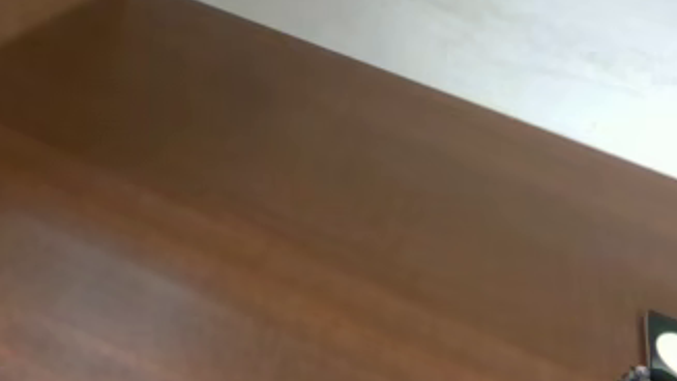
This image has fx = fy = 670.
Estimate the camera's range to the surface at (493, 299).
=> 63.4 cm
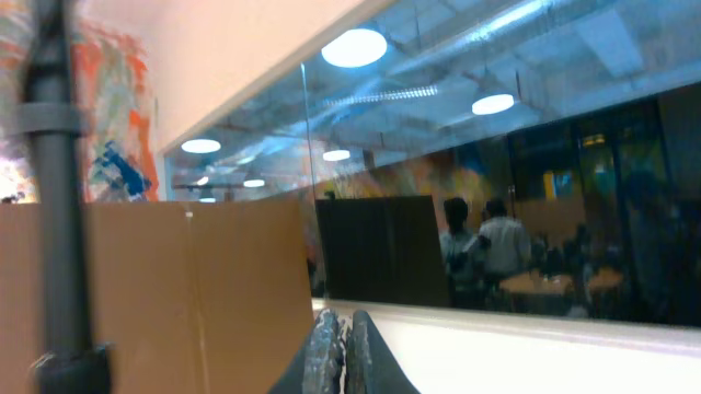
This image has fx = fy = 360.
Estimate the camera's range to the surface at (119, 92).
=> 230.0 cm
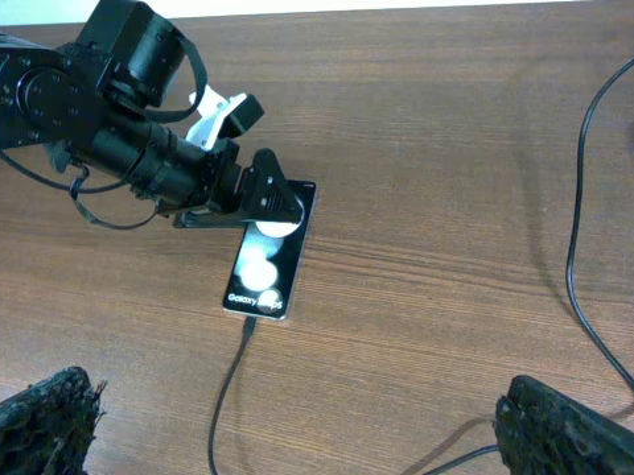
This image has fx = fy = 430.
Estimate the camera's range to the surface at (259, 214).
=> 36.5 cm
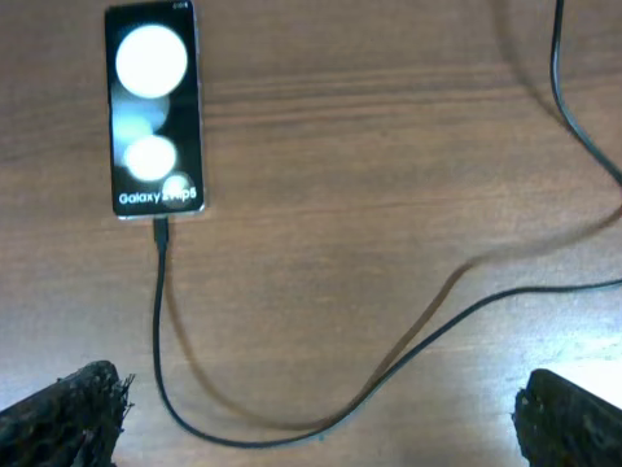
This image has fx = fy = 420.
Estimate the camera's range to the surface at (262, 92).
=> 32.3 cm
